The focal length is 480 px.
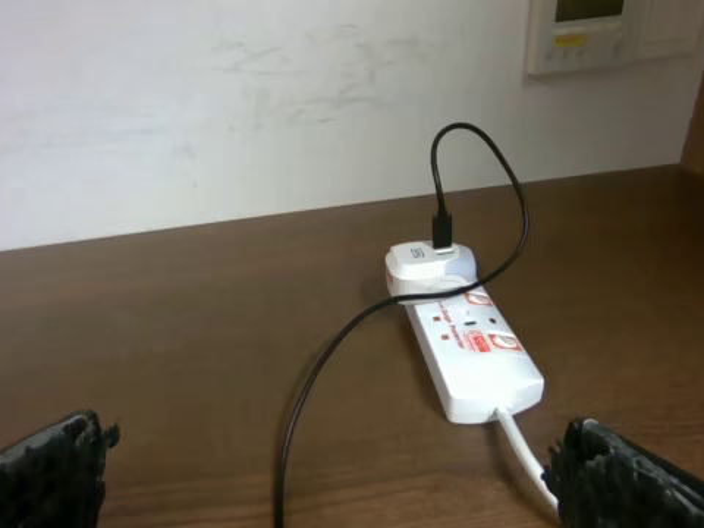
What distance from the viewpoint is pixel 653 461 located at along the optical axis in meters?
0.074

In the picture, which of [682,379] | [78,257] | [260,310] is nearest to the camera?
[682,379]

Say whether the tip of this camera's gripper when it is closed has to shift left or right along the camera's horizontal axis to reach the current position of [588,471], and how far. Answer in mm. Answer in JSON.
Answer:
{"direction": "right", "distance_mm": 46}

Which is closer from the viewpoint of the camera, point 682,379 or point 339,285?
point 682,379

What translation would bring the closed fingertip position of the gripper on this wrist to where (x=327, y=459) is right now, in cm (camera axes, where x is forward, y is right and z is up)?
(19.9, -1.2, -8.7)

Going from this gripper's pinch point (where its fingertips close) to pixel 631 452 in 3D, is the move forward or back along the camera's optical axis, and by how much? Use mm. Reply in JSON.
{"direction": "back", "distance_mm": 18}

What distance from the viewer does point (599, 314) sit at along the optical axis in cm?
40.2

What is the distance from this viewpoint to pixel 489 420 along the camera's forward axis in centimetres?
30.7

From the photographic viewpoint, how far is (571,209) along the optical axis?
58.6 centimetres

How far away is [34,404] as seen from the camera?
0.351 m

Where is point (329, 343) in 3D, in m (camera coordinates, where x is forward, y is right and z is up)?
(0.391, -0.019, -0.066)

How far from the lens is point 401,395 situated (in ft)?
1.106

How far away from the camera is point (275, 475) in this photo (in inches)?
11.26

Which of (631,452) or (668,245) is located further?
(668,245)

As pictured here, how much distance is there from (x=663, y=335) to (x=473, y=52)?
0.372m

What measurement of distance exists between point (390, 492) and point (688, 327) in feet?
0.906

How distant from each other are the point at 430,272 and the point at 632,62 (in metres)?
0.439

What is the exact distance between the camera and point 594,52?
57.7 centimetres

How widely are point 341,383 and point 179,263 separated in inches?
10.86

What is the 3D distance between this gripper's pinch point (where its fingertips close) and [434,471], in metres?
0.214

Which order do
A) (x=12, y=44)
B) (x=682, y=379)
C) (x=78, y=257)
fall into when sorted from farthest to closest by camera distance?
(x=78, y=257), (x=12, y=44), (x=682, y=379)

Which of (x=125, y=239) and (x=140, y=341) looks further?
(x=125, y=239)

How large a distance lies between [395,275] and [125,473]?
23.3cm

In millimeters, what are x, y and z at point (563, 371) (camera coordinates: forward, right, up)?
(349, 153, -78)

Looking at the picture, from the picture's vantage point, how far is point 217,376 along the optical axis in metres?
0.366

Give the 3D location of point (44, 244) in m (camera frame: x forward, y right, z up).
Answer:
(0.595, -0.395, 0.025)

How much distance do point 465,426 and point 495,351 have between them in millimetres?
56
